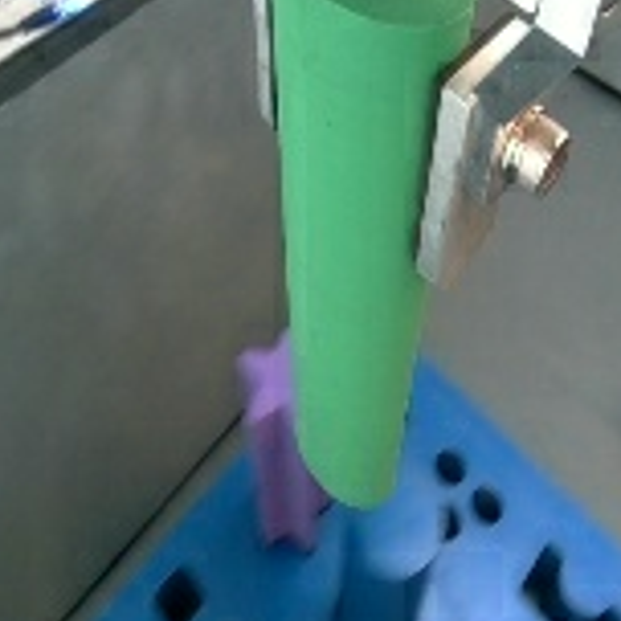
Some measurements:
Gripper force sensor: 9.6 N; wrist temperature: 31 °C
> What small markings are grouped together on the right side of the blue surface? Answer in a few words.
A cluster of dark round holes
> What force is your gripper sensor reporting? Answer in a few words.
9.6 N
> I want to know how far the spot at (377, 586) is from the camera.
approximately 10.1in
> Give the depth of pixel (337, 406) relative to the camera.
approximately 7.3in
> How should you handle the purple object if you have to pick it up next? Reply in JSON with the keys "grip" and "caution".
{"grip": "close the jaws gently on opposite sides of its upper part", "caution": "its ridged sides may make it twist, so check the hold before lifting"}
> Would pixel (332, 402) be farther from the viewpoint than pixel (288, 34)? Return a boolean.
true
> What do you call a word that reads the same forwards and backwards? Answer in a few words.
A palindrome
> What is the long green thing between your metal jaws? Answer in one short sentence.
It is a smooth green cylinder.
